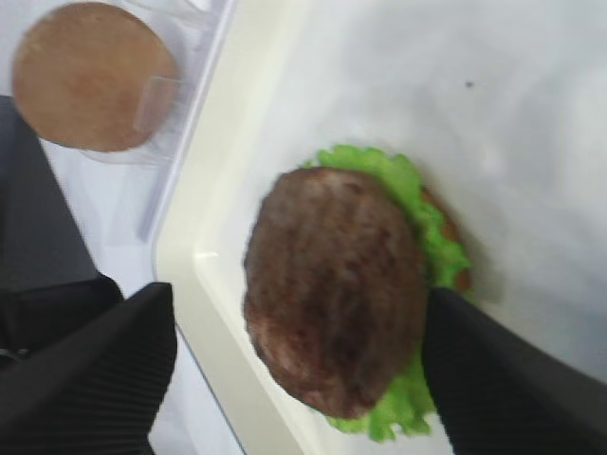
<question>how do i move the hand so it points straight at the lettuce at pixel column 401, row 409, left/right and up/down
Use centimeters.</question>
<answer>3.5 right, 6.0 down</answer>
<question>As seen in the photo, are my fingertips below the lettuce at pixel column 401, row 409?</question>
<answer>no</answer>
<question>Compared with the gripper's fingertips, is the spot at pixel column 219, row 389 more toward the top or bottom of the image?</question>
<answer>bottom</answer>
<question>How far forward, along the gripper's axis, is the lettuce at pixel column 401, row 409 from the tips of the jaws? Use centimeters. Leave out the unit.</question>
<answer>2.5</answer>
